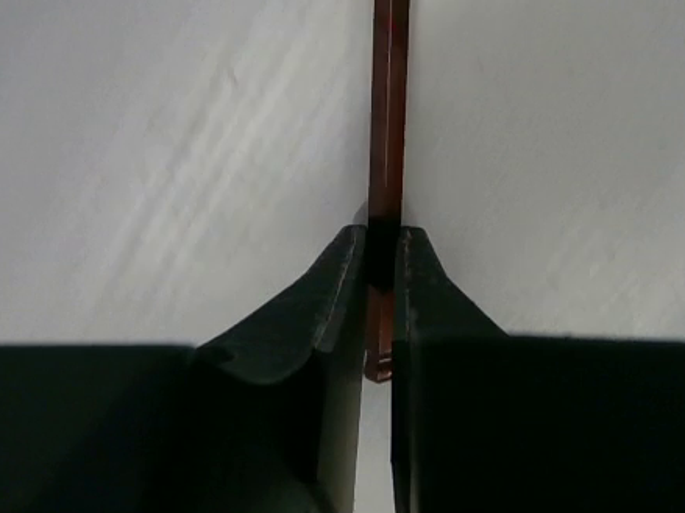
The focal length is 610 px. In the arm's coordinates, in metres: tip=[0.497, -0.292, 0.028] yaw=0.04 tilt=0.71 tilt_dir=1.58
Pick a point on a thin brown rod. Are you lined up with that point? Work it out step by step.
Thin brown rod: pixel (393, 17)
Going straight down, the gripper lands at: (380, 241)
Offset right in the picture ≈ 0.003 m
Offset up in the picture ≈ 0.052 m
Picture right, in the arm's axes = (cos(yaw), sin(yaw)) = (cos(0.04), sin(0.04)) = (0.999, 0.040)
Picture up, in the arm's axes = (-sin(yaw), cos(yaw)) = (-0.040, 0.999)
Move = offset right × picture right + offset up × picture up = 0.003 × (0.999, 0.040) + 0.052 × (-0.040, 0.999) = (0.001, 0.052) m
Target = tip + move = (0.497, -0.292) + (0.001, 0.052) = (0.498, -0.240) m
Length of the move = √(0.001² + 0.052²) = 0.052 m
Lined up (within 0.02 m)? 0.052 ≥ 0.02, so no
